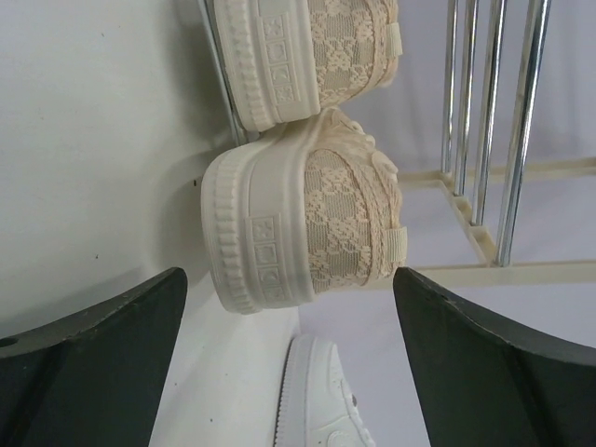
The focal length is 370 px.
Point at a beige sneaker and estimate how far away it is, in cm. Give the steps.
Pixel: (301, 56)
Opposite edges: (224, 65), (397, 65)
Span in pixels = 397 - 224 = 173 px
Physical span ≈ 9.0 cm
Depth = focal length * physical span / span in pixels = 370 * 9.0 / 173 = 19.2 cm
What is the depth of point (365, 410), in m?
0.537
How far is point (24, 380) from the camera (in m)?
0.060
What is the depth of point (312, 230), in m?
0.152
